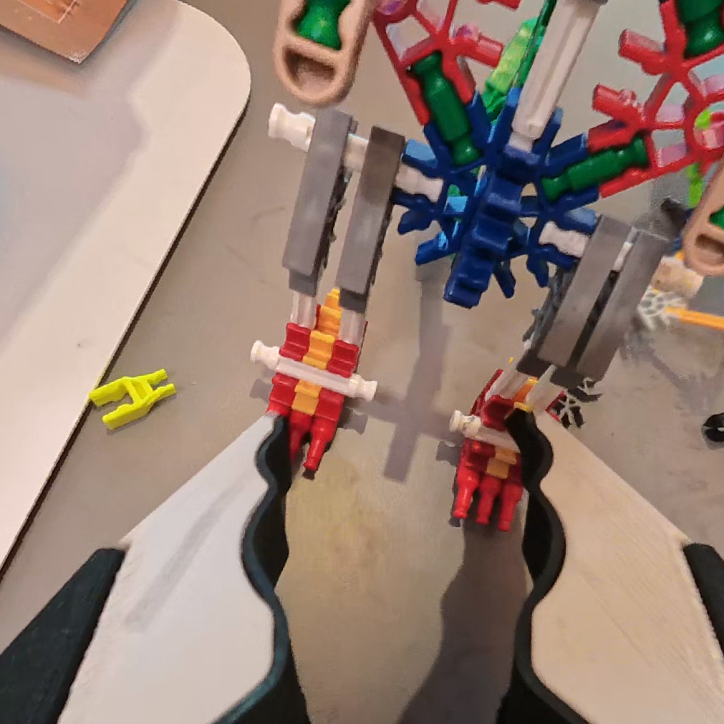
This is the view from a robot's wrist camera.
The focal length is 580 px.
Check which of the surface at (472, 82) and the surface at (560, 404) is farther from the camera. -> surface at (560, 404)
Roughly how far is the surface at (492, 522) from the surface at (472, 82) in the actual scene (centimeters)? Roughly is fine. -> 10
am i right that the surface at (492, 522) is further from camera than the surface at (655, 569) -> yes
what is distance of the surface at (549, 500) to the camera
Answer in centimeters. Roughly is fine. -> 10
